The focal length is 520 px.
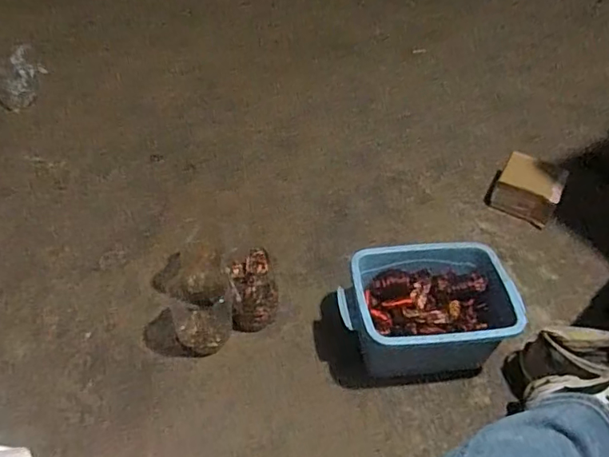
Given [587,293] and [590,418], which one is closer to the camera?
[590,418]

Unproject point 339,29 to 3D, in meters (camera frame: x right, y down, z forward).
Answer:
(0.118, -0.674, 1.762)

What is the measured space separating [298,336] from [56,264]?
57.1 centimetres

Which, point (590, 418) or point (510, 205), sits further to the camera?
point (510, 205)

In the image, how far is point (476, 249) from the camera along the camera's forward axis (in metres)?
0.907

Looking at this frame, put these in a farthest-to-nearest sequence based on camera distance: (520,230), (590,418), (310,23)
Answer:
(310,23) → (520,230) → (590,418)

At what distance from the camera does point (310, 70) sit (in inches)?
63.70

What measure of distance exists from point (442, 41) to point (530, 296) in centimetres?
92.3

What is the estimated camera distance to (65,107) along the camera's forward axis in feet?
5.157

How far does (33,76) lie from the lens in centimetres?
156.8

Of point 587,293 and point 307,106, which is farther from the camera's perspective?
point 307,106

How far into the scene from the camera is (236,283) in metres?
0.944

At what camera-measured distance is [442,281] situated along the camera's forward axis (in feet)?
3.034

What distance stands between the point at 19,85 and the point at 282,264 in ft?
3.409

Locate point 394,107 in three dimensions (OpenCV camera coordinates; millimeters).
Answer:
(250, -337, 1449)

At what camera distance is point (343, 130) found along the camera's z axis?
1404 millimetres

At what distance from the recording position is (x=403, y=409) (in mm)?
873

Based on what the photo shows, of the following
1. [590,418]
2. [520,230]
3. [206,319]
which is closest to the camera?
[590,418]

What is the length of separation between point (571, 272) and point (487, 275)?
0.253 m

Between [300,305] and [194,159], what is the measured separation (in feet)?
1.796

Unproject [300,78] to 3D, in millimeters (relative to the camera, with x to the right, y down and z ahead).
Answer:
(-11, -460, 1601)

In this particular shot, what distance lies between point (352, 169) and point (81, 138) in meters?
0.757

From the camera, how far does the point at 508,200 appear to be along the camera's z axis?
1140 millimetres
